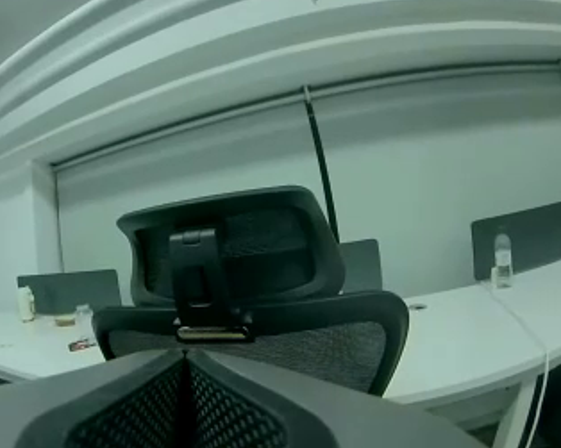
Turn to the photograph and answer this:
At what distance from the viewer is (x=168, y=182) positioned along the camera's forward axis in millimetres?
1355

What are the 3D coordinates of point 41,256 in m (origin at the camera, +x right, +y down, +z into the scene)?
(-1.433, 0.207, 1.219)

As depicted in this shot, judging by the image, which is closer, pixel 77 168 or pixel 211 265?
pixel 211 265

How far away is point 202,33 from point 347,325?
4.265ft

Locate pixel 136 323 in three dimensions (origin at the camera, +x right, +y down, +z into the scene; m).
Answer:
(-0.208, 0.154, 0.350)

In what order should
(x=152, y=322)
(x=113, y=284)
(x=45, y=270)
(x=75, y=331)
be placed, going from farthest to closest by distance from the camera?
(x=45, y=270) → (x=113, y=284) → (x=75, y=331) → (x=152, y=322)

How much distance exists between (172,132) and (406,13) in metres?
1.309

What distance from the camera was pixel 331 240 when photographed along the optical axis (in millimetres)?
391

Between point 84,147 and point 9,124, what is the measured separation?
0.600 metres

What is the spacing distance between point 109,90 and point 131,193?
0.592 metres

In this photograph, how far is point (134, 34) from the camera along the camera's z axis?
0.851 m

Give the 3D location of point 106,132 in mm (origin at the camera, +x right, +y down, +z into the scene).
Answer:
(-940, -528, 1247)

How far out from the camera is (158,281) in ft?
1.269

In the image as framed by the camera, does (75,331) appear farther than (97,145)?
No

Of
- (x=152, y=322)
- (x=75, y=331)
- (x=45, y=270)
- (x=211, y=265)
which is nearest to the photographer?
(x=211, y=265)

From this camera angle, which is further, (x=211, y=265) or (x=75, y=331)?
(x=75, y=331)

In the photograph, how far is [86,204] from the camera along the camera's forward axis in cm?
137.7

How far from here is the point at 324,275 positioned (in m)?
0.378

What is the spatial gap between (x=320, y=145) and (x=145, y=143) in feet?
3.122

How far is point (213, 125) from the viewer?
135.0cm

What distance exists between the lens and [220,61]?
46.21 inches

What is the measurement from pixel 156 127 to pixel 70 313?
111.4cm

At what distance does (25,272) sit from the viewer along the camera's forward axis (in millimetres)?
1175
